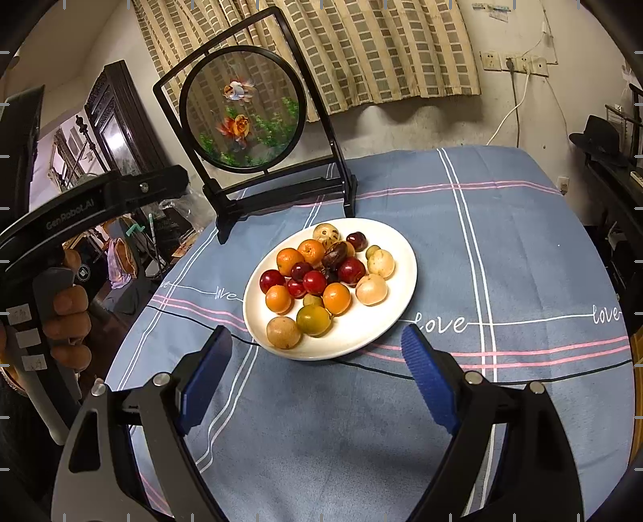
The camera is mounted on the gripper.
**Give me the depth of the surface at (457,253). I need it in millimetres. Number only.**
309

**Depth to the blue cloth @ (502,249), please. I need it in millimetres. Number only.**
277

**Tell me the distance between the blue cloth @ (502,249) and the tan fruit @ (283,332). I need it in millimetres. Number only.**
317

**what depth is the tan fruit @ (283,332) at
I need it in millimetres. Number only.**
288

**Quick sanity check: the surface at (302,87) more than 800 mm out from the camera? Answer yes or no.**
No

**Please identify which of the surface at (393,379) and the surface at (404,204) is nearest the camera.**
surface at (393,379)

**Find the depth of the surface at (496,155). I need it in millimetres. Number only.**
426

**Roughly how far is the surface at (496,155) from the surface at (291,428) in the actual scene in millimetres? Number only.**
653

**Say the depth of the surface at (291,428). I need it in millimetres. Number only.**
233

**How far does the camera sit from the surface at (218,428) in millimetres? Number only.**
250

